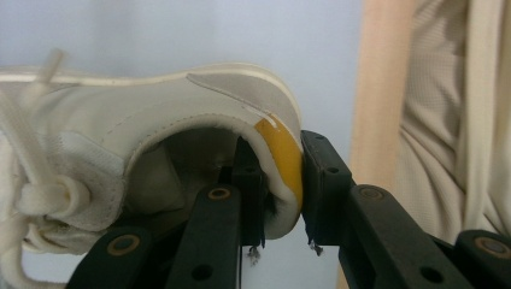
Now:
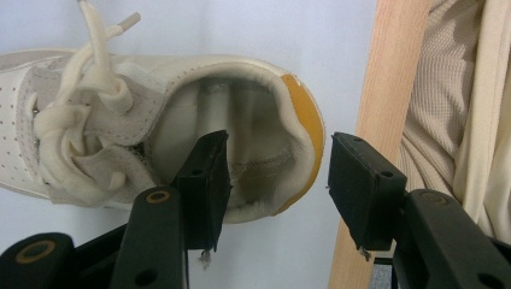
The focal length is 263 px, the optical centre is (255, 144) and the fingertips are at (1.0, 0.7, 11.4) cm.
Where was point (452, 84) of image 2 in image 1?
[445, 78]
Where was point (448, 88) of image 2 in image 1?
[441, 82]
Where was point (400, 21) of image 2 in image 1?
[387, 18]
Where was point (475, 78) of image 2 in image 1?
[466, 71]
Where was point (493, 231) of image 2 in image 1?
[502, 221]
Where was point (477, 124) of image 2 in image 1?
[473, 114]
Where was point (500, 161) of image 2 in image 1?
[501, 150]
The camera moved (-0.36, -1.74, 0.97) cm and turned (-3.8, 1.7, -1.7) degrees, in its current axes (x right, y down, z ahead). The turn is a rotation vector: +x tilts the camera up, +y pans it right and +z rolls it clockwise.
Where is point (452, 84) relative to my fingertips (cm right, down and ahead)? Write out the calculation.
Same point in image 1: (445, 78)
Lens distortion: small
Corrected for the turn = (445, 78) rotated by (3.8, -1.7, 1.7) degrees = (439, 66)
Parallax in y = 66 - 84 = -18 px
Pixels from centre = 66 - 144 = -78 px
Depth = (focal length × move down - pixels from centre × move ahead) / parallax = (263 × (-1.74) - (-78) × 0.97) / (-18) = (-457.62 - (-75.66)) / (-18) = -381.96 / (-18) = 21.2 cm
Right of the camera ≈ 16.1 cm
Down from the camera ≈ -4.9 cm
From the fingertips = (right, down, depth) - fingertips = (16.1, -4.9, 21.2) - (1.0, 0.7, 11.4) = (15.1, -5.6, 9.8) cm
Would the fingertips close on that exact spot? no
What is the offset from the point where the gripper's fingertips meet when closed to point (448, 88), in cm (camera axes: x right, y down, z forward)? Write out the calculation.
Same point in image 1: (441, 82)
Lens distortion: small
Corrected for the turn = (441, 82) rotated by (3.8, -1.7, 1.7) degrees = (435, 70)
Parallax in y = 70 - 88 = -18 px
Pixels from centre = 70 - 144 = -74 px
Depth = (focal length × move down - pixels from centre × move ahead) / parallax = (263 × (-1.74) - (-74) × 0.97) / (-18) = (-457.62 - (-71.78)) / (-18) = -385.84 / (-18) = 21.4 cm
Right of the camera ≈ 15.9 cm
Down from the camera ≈ -4.6 cm
From the fingertips = (right, down, depth) - fingertips = (15.9, -4.6, 21.4) - (1.0, 0.7, 11.4) = (14.9, -5.3, 10.0) cm
Would the fingertips close on that exact spot? no
